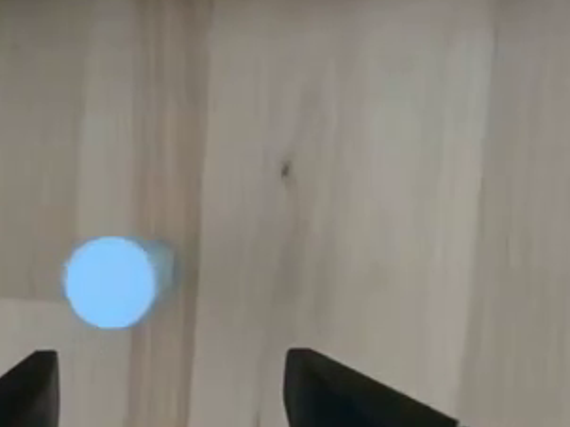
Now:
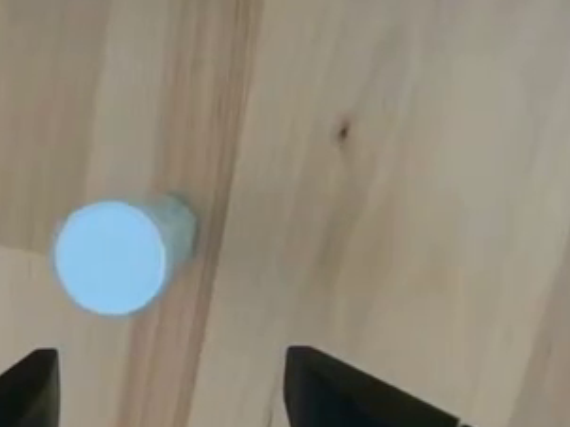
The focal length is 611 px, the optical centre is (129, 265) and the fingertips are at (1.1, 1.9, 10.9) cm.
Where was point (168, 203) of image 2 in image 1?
[149, 240]
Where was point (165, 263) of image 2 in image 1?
[154, 282]
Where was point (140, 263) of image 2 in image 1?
[134, 279]
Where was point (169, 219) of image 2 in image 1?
[152, 249]
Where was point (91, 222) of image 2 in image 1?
[92, 251]
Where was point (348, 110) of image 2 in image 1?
[286, 154]
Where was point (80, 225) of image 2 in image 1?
[83, 255]
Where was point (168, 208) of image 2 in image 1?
[150, 242]
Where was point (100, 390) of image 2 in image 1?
[107, 413]
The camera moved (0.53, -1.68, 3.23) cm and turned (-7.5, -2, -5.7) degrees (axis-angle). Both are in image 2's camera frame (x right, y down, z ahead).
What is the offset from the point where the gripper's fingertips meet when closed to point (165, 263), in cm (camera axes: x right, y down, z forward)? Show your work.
In image 1: (154, 282)
Lens distortion: small
With the camera's turn undone = (154, 282) rotated by (7.5, 2, 5.7) degrees = (178, 205)
Shift in y = 205 − 263 = -58 px
Pixels from centre = 205 − 265 = -60 px
Depth = (focal length × move down − pixels from centre × move ahead) / shift = (611 × (-1.68) − (-60) × 3.23) / (-58) = (-1026.48 − (-193.8)) / (-58) = -832.68 / (-58) = 14.4 cm
Right of the camera = (x − centre x) × depth / focal length = (165 − 129) × 14.4 / 611 = 0.8 cm
Down from the camera = (y − centre y) × depth / focal length = (263 − 265) × 14.4 / 611 = 0.0 cm
Offset = (right, down, depth) − fingertips = (0.8, 0.0, 14.4) − (1.1, 1.9, 10.9) = (-0.3, -1.9, 3.5) cm
If I closed now, would that point be between the fingertips? no
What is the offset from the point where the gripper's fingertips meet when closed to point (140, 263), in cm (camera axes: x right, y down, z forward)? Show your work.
In image 1: (134, 279)
Lens distortion: small
With the camera's turn undone = (134, 279) rotated by (7.5, 2, 5.7) degrees = (158, 200)
Shift in y = 200 − 263 = -63 px
Pixels from centre = 200 − 265 = -65 px
Depth = (focal length × move down − pixels from centre × move ahead) / shift = (611 × (-1.68) − (-65) × 3.23) / (-63) = (-1026.48 − (-209.95)) / (-63) = -816.53 / (-63) = 13.0 cm
Right of the camera = (x − centre x) × depth / focal length = (140 − 129) × 13.0 / 611 = 0.2 cm
Down from the camera = (y − centre y) × depth / focal length = (263 − 265) × 13.0 / 611 = 0.0 cm
Offset = (right, down, depth) − fingertips = (0.2, 0.0, 13.0) − (1.1, 1.9, 10.9) = (-0.9, -1.9, 2.1) cm
If I closed now, would that point be between the fingertips? no
